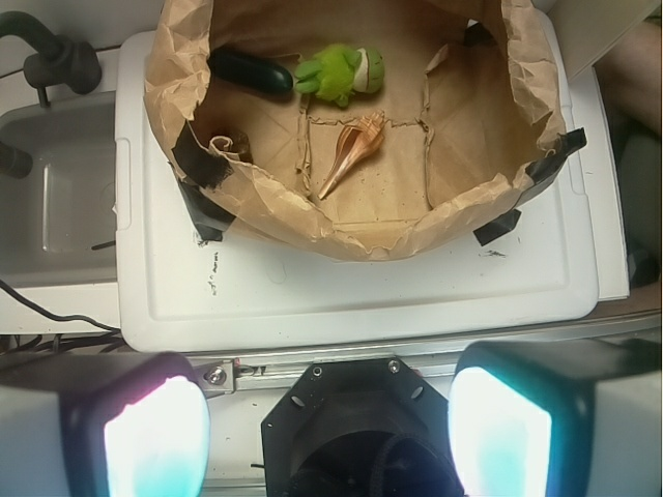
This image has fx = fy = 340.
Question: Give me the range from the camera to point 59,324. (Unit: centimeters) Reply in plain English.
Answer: The depth of point 59,324 is 29.7 centimeters.

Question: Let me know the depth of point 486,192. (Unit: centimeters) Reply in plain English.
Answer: Seen from the camera, point 486,192 lies at a depth of 16.9 centimeters.

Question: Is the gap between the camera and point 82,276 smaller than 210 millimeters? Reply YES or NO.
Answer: NO

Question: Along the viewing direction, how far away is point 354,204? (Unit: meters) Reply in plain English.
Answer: From the viewpoint of this photo, point 354,204 is 0.292 meters away.

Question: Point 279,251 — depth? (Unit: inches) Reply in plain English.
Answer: Point 279,251 has a depth from the camera of 11.3 inches.

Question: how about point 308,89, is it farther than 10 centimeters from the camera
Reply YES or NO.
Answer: YES

